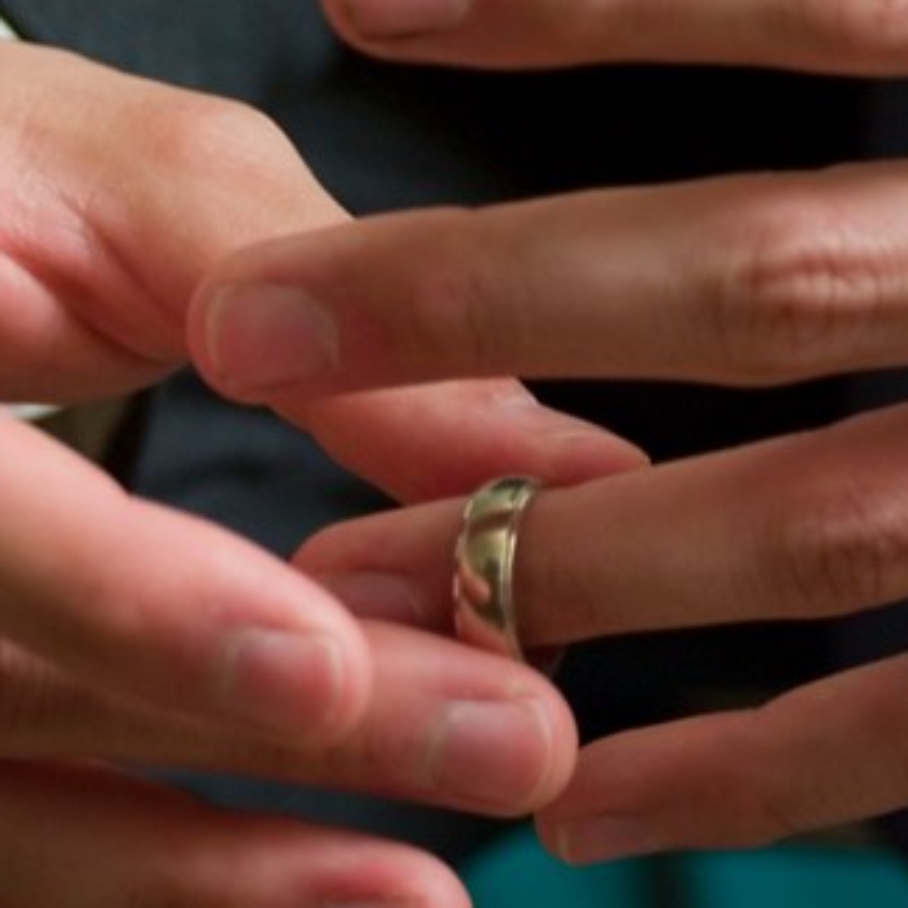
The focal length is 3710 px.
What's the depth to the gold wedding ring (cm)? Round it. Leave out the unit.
41
